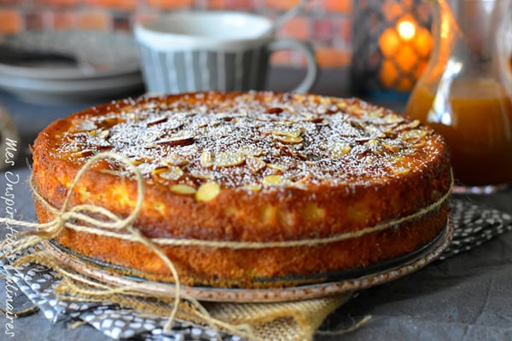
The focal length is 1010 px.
For my depth test, please say which of the striped ceramic mug and the sliced almond topping seen at column 177, row 141 is the farther object. The striped ceramic mug.
Depth to the golden cake crust, please. 51.5 cm.
So how far away from us is the glass cake plate seen at column 265, row 293 in this picture? 50.6 cm.
How far from the camera would you say the surface at column 301, row 182 is? 51.5 cm.
From where this photo was taken, how far away is the surface at column 484, row 113? 67.3 cm.
distance from camera to the surface at column 250, row 291? 50.6 cm.
Tell me the distance between the camera and the surface at column 319, row 174. 52.7 cm.
how far between the striped ceramic mug seen at column 213, row 52 and the glass cake plate seen at column 265, row 293 35.7 cm.
